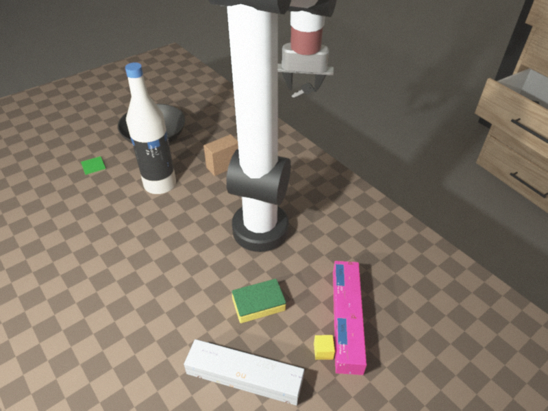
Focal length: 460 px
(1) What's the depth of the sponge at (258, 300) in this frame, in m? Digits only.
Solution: 0.83
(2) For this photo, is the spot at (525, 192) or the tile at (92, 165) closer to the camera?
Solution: tile at (92, 165)
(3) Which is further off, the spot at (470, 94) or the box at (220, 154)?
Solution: spot at (470, 94)
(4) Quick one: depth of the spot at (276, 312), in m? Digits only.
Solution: 0.84
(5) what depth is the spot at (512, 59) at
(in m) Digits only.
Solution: 2.08
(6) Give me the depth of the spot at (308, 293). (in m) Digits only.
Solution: 0.87
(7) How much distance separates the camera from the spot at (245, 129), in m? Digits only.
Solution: 0.75
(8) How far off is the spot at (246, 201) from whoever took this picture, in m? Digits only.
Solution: 0.89
